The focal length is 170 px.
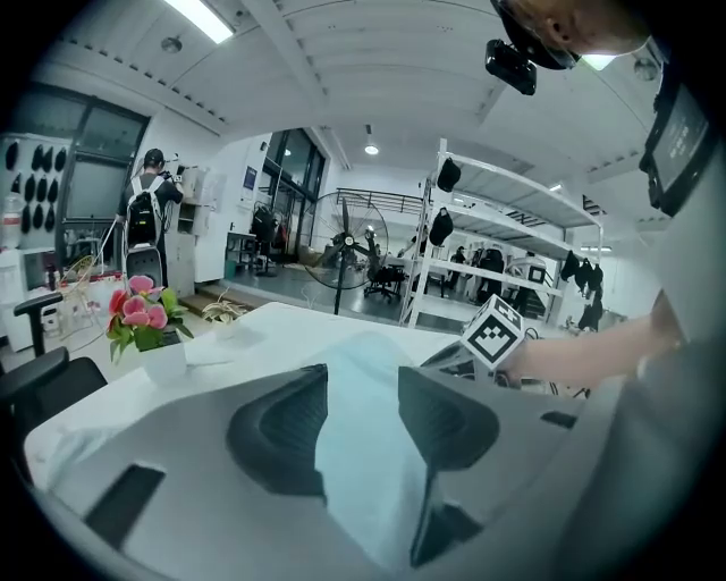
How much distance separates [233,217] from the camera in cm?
263.2

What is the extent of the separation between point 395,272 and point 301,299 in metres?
1.540

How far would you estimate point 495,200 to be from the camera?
1510mm

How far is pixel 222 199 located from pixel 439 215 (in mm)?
3366

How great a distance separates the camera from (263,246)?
12.063 ft

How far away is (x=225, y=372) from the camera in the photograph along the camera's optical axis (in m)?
0.219

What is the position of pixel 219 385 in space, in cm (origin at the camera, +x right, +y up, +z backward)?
(-21.5, -14.9, -19.2)

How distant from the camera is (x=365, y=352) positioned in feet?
1.261

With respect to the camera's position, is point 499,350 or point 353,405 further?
point 353,405

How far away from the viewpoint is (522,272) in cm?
123.6

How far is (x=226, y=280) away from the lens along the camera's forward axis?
2.283 meters

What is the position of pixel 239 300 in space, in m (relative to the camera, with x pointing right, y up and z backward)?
(-1.521, -0.170, -1.858)

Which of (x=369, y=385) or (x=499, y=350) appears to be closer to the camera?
(x=499, y=350)

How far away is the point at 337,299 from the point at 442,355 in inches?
50.44

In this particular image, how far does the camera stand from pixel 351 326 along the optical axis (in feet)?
1.700

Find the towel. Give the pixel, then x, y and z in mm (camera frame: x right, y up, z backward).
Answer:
[357,438], at (-6, -190, -172)

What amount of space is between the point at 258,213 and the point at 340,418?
416.4 centimetres

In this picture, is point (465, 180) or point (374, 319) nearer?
point (465, 180)
